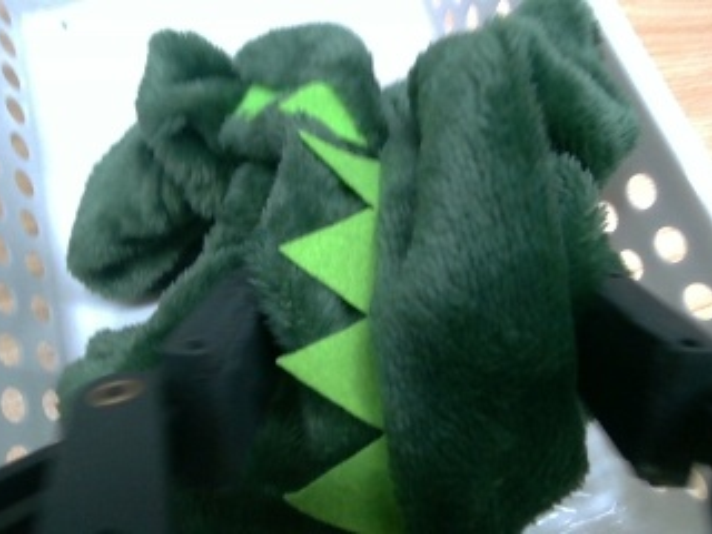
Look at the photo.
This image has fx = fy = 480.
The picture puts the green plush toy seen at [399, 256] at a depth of 66 mm.
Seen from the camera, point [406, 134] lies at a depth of 84 mm.
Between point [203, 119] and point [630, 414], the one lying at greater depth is point [203, 119].
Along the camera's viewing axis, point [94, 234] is 138 mm out.
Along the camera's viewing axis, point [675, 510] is 132 mm out.
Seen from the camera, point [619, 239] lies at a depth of 123 mm.
